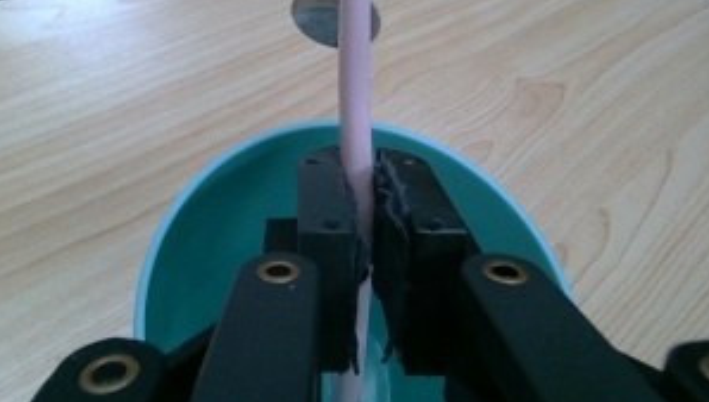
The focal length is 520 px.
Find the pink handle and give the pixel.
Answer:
(355, 44)

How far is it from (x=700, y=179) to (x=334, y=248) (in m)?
0.277

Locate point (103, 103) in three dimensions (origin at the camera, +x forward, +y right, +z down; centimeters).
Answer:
(21.7, -11.1, -4.3)

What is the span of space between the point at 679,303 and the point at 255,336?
0.241 metres

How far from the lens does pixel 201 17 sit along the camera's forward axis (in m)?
0.255

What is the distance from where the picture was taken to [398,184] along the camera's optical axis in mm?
90

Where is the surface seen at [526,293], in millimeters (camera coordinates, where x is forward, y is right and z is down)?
(71, 23, 12)

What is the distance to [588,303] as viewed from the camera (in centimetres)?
23.2

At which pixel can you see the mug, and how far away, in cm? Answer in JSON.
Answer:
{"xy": [208, 246], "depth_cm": 12.0}

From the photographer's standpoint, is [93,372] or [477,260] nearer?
[93,372]

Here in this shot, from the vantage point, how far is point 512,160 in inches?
10.23

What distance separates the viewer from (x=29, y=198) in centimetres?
19.0

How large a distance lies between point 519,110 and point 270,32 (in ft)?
0.448

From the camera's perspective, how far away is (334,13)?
0.280 meters

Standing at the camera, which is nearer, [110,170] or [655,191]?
[110,170]

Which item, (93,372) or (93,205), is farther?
(93,205)

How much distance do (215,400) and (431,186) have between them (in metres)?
0.052

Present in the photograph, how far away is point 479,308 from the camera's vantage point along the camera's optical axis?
0.227 ft

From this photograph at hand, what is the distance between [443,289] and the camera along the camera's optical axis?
8.0cm
